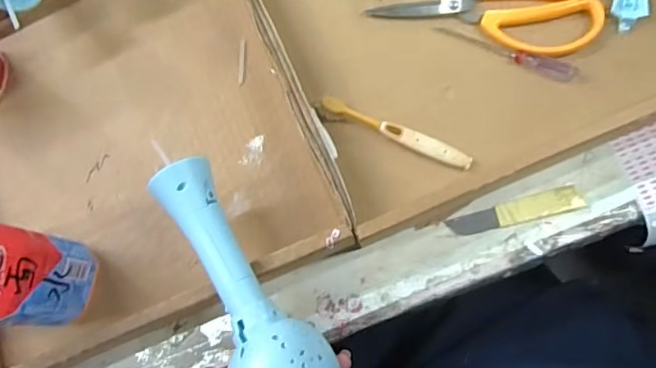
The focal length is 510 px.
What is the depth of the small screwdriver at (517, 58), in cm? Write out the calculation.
Edge pixels: (434, 30), (579, 70)
True size across the view ~ 12.7 cm
Size in the image = sqrt((579 - 434)**2 + (70 - 30)**2) = 150 px
Depth = focal length * true size / size in the image = 510 * 12.7 / 150 = 43.2 cm
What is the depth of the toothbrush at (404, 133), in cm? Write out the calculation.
Edge pixels: (318, 102), (472, 164)
True size across the view ~ 14.1 cm
Size in the image = sqrt((472 - 318)**2 + (164 - 102)**2) = 166 px
Depth = focal length * true size / size in the image = 510 * 14.1 / 166 = 43.3 cm
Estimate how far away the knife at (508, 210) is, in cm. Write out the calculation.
Edge pixels: (449, 228), (582, 195)
True size across the view ~ 11.3 cm
Size in the image = sqrt((582 - 449)**2 + (228 - 195)**2) = 137 px
Depth = focal length * true size / size in the image = 510 * 11.3 / 137 = 42.1 cm
